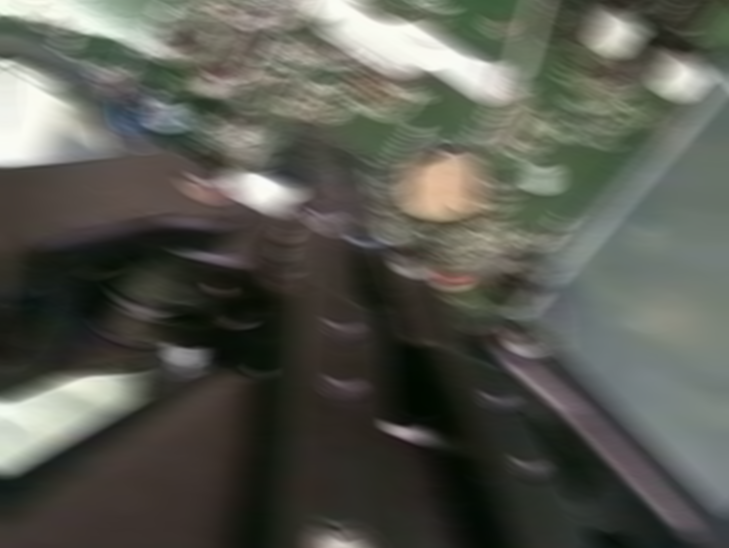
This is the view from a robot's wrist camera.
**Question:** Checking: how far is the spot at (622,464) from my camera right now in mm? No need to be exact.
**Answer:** 110

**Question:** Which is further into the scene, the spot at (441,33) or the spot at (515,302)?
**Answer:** spot at (515,302)

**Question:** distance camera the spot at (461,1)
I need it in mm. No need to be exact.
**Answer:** 197

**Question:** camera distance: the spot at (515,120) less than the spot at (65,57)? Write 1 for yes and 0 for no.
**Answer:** 0

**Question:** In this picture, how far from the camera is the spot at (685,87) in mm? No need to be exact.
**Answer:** 196

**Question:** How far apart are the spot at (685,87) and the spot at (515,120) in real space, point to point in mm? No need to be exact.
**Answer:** 41

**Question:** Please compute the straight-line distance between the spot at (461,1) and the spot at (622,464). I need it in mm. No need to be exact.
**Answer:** 127

